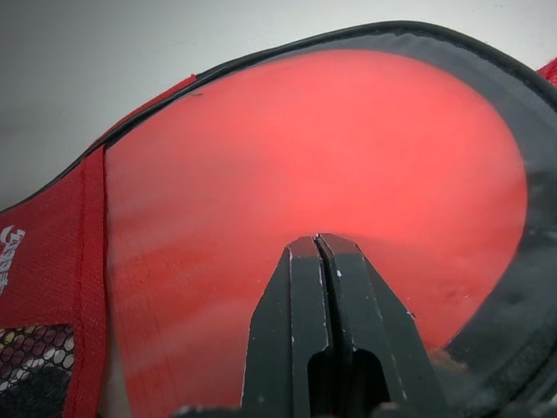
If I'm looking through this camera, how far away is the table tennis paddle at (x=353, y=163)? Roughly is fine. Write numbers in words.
twelve centimetres
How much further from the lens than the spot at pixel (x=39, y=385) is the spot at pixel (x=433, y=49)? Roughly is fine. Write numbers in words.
three centimetres
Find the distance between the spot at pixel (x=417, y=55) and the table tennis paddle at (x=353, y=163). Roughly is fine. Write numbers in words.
six centimetres
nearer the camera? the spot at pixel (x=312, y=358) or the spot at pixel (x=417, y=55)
the spot at pixel (x=312, y=358)
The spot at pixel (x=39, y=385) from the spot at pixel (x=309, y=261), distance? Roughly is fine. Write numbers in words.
ten centimetres
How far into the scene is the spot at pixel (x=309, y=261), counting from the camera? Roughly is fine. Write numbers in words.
eight centimetres
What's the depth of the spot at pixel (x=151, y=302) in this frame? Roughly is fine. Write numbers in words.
twelve centimetres
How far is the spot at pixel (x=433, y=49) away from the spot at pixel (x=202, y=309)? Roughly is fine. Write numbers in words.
thirteen centimetres
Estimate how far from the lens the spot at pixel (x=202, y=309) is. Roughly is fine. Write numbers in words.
eleven centimetres
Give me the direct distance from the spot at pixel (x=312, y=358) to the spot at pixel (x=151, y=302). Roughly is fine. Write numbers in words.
eight centimetres
